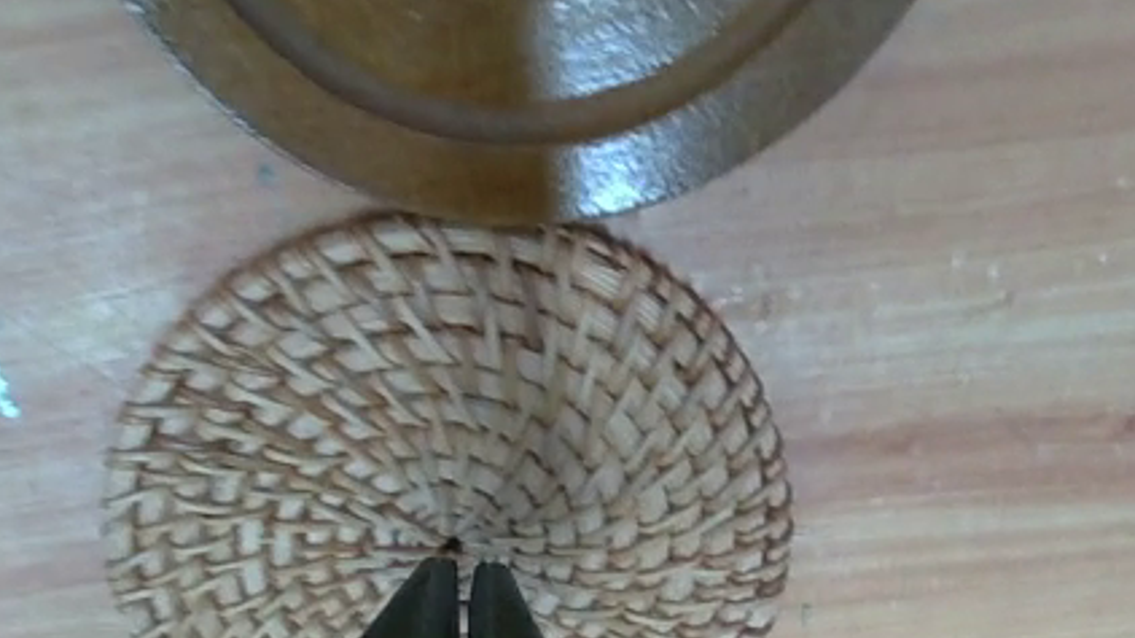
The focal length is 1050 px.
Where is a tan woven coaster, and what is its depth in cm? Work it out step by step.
Location: (399, 391)
Edge pixels: (108, 460), (790, 494)
Apparent span = √((790 − 108)² + (494 − 460)²) = 683 px
Actual span ≈ 10.5 cm
Distance from the camera = focal length × actual span ÷ apparent span = 1050 × 10.5 ÷ 683 = 16.1 cm
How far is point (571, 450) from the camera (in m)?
0.157
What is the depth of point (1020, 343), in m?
0.157
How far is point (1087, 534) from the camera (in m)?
0.172
